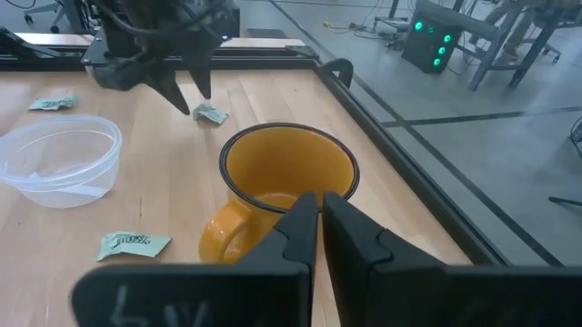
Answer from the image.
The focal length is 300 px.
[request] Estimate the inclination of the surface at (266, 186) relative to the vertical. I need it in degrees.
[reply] 12 deg
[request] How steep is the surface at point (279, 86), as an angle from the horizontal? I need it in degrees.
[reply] 0 deg
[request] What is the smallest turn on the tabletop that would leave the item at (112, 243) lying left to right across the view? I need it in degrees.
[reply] 0 deg
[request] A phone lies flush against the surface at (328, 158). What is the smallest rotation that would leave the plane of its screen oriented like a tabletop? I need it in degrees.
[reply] 71 deg
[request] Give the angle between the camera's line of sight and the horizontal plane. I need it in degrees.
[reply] 39 deg
